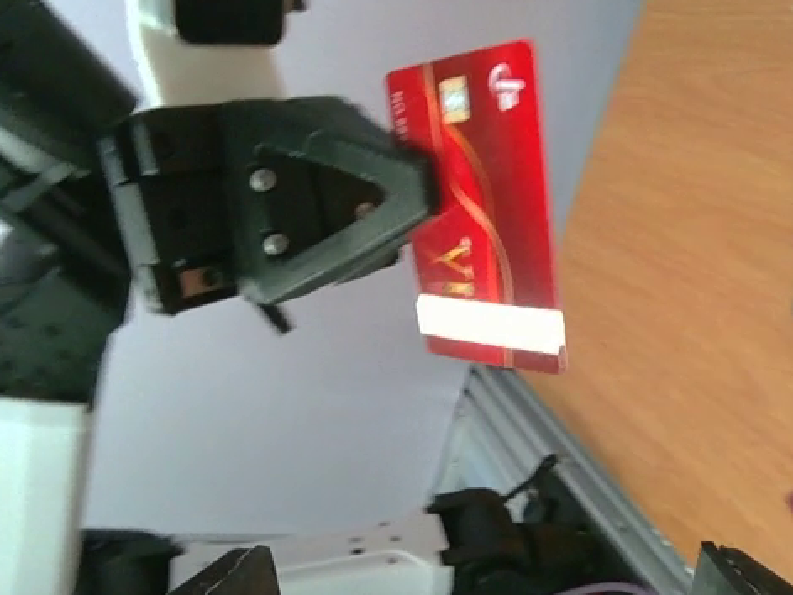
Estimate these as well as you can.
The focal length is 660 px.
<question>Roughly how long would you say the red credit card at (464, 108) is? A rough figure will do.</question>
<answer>3 inches.</answer>
